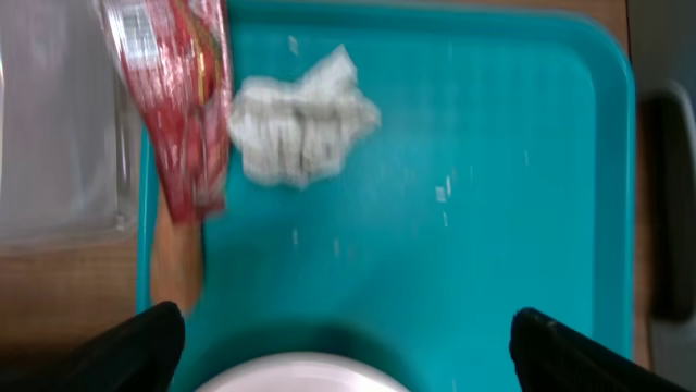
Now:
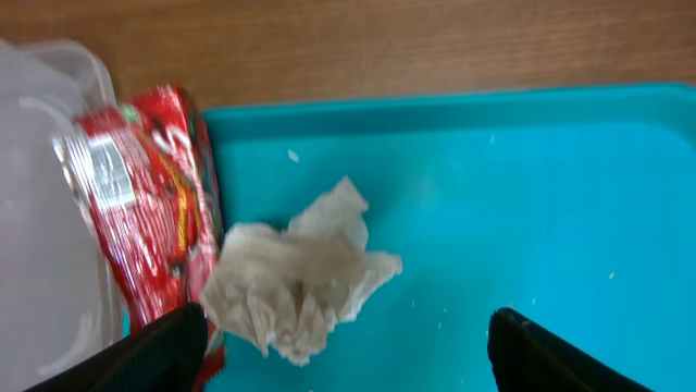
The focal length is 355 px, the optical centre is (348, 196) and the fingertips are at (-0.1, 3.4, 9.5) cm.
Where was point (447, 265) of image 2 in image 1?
[409, 138]
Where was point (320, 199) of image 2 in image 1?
[319, 62]
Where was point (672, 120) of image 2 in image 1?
[576, 52]
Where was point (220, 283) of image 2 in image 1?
[240, 111]
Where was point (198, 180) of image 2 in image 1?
[222, 40]
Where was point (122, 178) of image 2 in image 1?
[148, 36]
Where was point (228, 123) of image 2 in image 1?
[242, 8]
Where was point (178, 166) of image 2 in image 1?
[207, 28]
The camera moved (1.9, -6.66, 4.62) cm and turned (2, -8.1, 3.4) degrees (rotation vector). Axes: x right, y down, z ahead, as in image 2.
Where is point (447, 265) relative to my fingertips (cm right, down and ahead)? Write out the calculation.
Match in image 1: (409, 138)
Lens distortion: small
With the camera's turn undone = (409, 138) rotated by (-2, 8.1, -3.4) degrees = (458, 144)
Parallax in y = 144 - 265 = -121 px
Pixels from centre = 144 - 196 = -52 px
Depth = (focal length × move down - pixels from centre × move ahead) / parallax = (355 × (-6.66) - (-52) × 4.62) / (-121) = (-2364.3 - (-240.24)) / (-121) = -2124.06 / (-121) = 17.6 cm
Right of the camera = (x - centre x) × depth / focal length = (447 - 348) × 17.6 / 355 = 4.9 cm
Down from the camera = (y - centre y) × depth / focal length = (265 - 196) × 17.6 / 355 = 3.4 cm
Offset = (right, down, depth) - fingertips = (4.9, 3.4, 17.6) - (-0.1, 3.4, 9.5) = (5.0, 0.0, 8.1) cm
Between the fingers? no
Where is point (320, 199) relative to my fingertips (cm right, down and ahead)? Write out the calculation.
Match in image 1: (319, 62)
Lens distortion: small
With the camera's turn undone = (319, 62) rotated by (-2, 8.1, -3.4) degrees = (362, 77)
Parallax in y = 77 - 199 = -122 px
Pixels from centre = 77 - 196 = -119 px
Depth = (focal length × move down - pixels from centre × move ahead) / parallax = (355 × (-6.66) - (-119) × 4.62) / (-122) = (-2364.3 - (-549.78)) / (-122) = -1814.52 / (-122) = 14.9 cm
Right of the camera = (x - centre x) × depth / focal length = (320 - 348) × 14.9 / 355 = -1.2 cm
Down from the camera = (y - centre y) × depth / focal length = (199 - 196) × 14.9 / 355 = 0.1 cm
Offset = (right, down, depth) - fingertips = (-1.2, 0.1, 14.9) - (-0.1, 3.4, 9.5) = (-1.1, -3.3, 5.4) cm
Between the fingers? no
